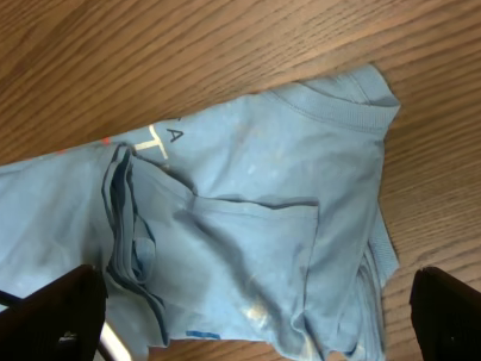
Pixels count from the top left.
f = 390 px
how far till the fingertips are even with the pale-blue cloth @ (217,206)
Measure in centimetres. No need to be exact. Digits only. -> 18
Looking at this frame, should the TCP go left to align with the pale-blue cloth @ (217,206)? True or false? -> true
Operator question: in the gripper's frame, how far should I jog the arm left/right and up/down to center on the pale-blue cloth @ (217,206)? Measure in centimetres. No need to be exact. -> left by 3 / down by 10
